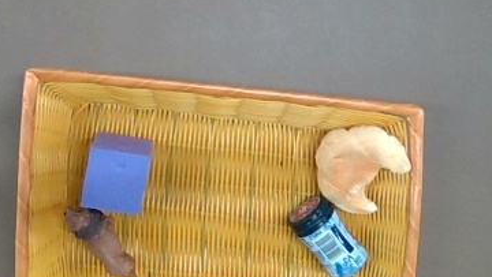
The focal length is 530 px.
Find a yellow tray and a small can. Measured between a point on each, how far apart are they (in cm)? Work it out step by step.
Yellow tray: pixel (234, 148), depth ≈ 57.6 cm
Small can: pixel (316, 223), depth ≈ 54.0 cm
Offset in the image plane ≈ 11.0 cm
Depth offset = 57.6 - 54.0 = 3.6 cm
Straight-line distance = √(offset in the image plane² + depth offset²) = √(11.0² + 3.6²) = 11.6 cm
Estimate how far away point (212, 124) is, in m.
0.574
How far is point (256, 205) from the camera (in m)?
0.580
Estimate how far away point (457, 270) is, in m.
0.594
